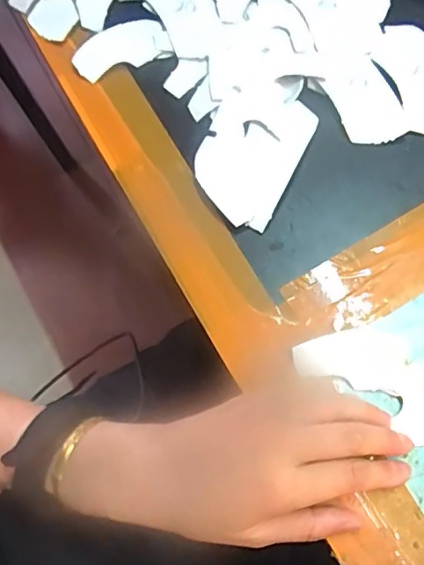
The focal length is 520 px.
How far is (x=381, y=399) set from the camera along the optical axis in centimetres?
29.2

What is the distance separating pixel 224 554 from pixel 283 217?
0.267m

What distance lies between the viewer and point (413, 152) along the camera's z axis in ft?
1.158

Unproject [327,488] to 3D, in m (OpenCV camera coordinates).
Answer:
(0.059, 0.105, 0.248)

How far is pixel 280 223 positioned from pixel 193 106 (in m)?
0.109

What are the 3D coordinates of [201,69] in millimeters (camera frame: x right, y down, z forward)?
(-3, -146, 389)

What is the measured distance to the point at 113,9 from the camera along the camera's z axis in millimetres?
420

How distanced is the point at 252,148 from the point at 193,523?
0.233 m

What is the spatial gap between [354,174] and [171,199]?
12.4 centimetres

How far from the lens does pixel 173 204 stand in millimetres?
360

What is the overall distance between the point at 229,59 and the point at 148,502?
29.4 cm

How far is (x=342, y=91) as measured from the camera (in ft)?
1.208

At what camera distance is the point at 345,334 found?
0.995 feet

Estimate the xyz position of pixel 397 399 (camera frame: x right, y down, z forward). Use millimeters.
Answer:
(110, 70, 290)

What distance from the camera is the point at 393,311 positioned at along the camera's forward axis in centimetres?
31.3

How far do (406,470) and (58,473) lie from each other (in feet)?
0.625

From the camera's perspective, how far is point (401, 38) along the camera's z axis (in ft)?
1.249

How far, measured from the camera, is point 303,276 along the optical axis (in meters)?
0.328
